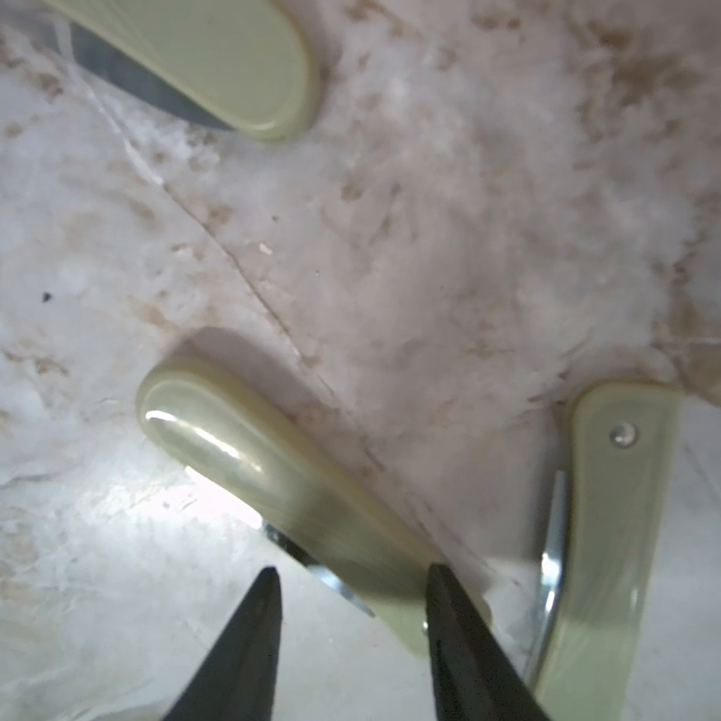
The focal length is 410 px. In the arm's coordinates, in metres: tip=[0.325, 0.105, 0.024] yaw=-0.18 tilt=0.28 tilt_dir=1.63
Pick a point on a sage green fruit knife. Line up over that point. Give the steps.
Sage green fruit knife: at (261, 463)
Going straight down, the gripper lands at: (358, 575)
Gap right in the picture ~ -0.023 m
Gap up in the picture ~ 0.028 m
Picture right, in the arm's axes = (cos(yaw), sin(yaw)) = (cos(-0.18), sin(-0.18)) = (0.984, -0.179)
Picture up, in the arm's axes = (-sin(yaw), cos(yaw)) = (0.179, 0.984)
Move = gap right * picture right + gap up * picture up = -0.023 * (0.984, -0.179) + 0.028 * (0.179, 0.984) = (-0.018, 0.032) m
Goal = tip + move = (0.325, 0.105) + (-0.018, 0.032) = (0.307, 0.137) m
Distance to move = sqrt((-0.018)**2 + 0.032**2) = 0.037 m
Lined up to begin with (within 0.02 m)? 0.037 >= 0.02, so no
